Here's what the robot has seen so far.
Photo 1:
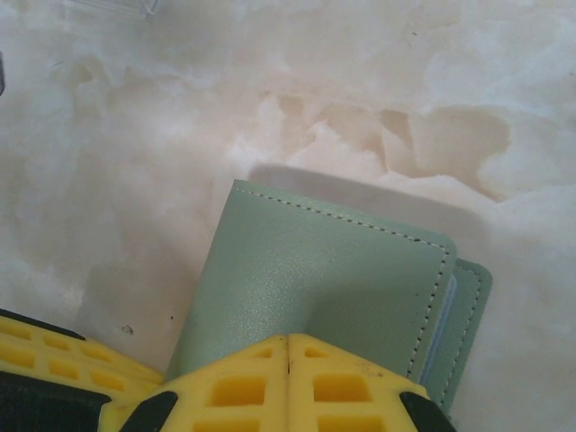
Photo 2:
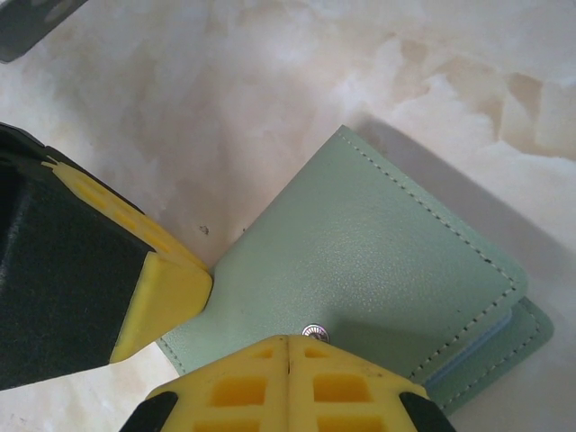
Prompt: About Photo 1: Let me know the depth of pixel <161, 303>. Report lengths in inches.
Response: 5.1 inches

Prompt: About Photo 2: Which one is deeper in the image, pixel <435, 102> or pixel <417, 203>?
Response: Pixel <435, 102>

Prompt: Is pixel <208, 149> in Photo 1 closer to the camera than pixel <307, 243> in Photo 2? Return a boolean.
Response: False

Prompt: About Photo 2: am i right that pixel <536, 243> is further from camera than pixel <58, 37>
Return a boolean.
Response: False

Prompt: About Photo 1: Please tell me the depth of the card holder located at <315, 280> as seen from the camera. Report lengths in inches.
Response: 3.8 inches

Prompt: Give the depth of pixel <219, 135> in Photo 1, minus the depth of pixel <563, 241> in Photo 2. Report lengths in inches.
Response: 1.4 inches

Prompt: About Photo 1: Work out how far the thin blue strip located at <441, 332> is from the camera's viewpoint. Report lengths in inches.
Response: 3.7 inches

